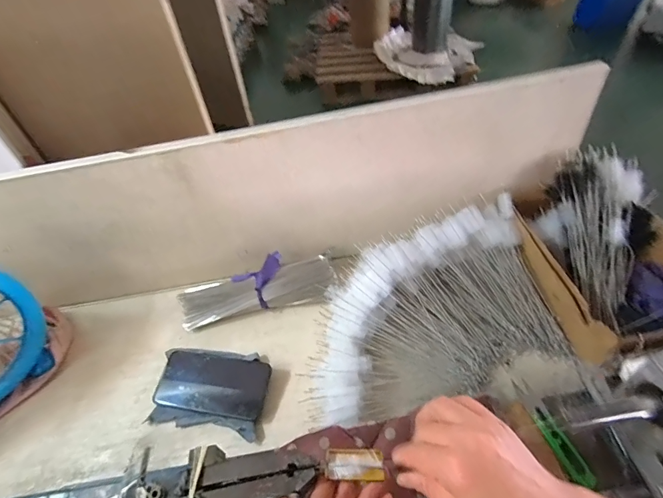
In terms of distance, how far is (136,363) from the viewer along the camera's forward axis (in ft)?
1.939

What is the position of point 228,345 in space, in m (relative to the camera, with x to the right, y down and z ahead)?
(-0.163, 0.151, 0.587)

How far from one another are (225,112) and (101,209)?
2.112 meters

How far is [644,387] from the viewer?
349 millimetres

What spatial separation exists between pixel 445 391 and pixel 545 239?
0.305m

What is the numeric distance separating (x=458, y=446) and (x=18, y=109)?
68.13 inches

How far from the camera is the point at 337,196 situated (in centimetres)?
57.9

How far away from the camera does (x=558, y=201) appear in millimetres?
602

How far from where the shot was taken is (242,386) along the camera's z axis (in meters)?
0.519

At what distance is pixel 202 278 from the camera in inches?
26.65

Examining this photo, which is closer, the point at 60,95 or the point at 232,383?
the point at 232,383

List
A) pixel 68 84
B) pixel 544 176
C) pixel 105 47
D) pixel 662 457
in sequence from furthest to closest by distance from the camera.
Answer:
pixel 68 84 > pixel 105 47 > pixel 544 176 > pixel 662 457

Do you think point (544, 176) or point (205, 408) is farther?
point (544, 176)

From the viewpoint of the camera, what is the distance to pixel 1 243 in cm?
57.6

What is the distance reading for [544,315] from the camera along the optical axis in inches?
21.36

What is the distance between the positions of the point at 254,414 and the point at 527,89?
0.574 m

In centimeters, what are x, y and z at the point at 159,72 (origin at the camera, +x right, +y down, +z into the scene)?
(-54.0, -55.4, 116.9)

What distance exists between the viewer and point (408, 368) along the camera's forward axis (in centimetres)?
51.2

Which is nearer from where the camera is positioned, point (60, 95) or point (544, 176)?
point (544, 176)

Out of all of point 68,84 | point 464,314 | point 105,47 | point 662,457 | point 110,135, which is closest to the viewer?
point 662,457

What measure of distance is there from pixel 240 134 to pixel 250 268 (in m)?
0.248

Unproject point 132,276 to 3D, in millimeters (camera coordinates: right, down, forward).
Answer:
(-349, 48, 653)

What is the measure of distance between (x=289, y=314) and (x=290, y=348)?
60mm
